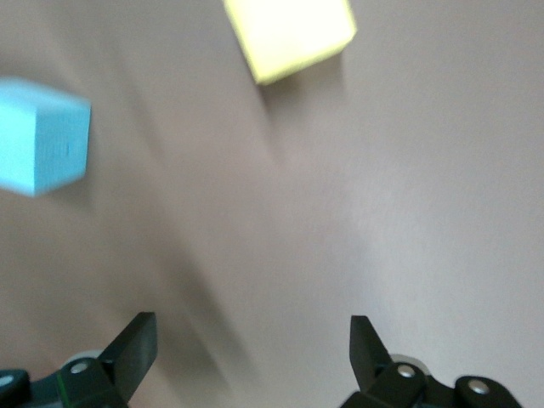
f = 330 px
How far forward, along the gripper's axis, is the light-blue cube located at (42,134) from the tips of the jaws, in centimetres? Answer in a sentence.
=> Along the tool axis, the light-blue cube located at (42,134) sits beyond the tool tip by 6.5 centimetres.
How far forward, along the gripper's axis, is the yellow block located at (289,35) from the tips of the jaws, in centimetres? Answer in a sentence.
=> Along the tool axis, the yellow block located at (289,35) sits beyond the tool tip by 3.3 centimetres.
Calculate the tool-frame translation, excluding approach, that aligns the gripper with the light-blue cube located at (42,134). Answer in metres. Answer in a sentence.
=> To center the light-blue cube located at (42,134) on the tool axis, the gripper moves 0.146 metres left and 0.106 metres up.
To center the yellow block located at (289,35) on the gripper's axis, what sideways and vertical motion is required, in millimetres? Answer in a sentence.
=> In the tool frame, pointing the fingers straight at the yellow block located at (289,35) calls for a shift of 19 millimetres right and 156 millimetres up.
